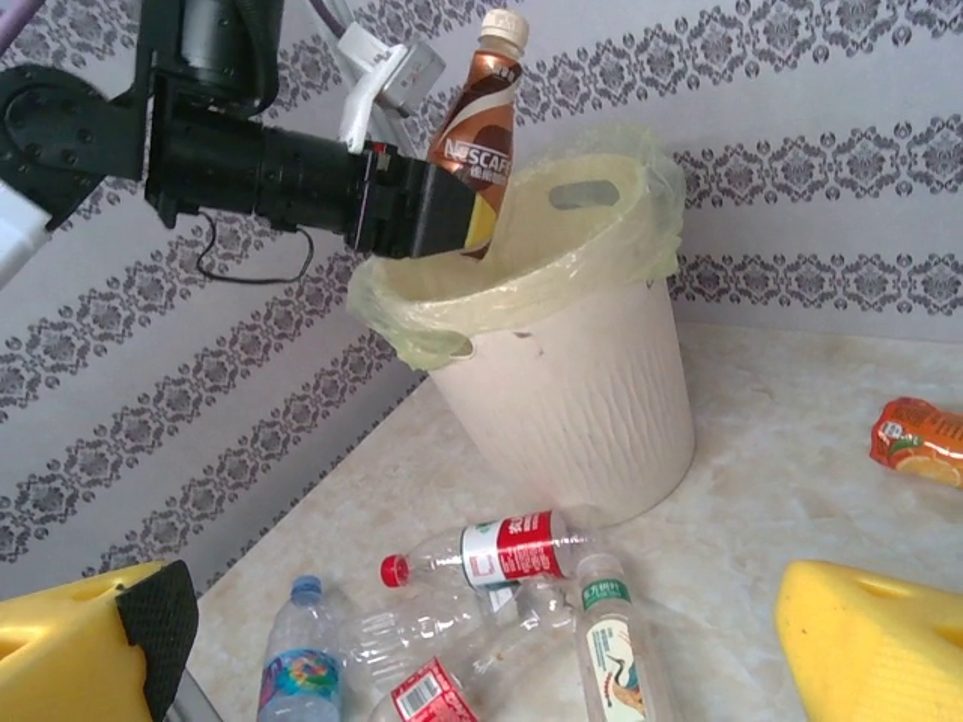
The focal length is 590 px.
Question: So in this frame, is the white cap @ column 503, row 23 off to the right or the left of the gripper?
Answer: right

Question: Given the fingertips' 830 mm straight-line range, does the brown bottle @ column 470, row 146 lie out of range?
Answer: no

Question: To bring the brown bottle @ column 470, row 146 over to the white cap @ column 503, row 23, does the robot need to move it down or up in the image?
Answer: up

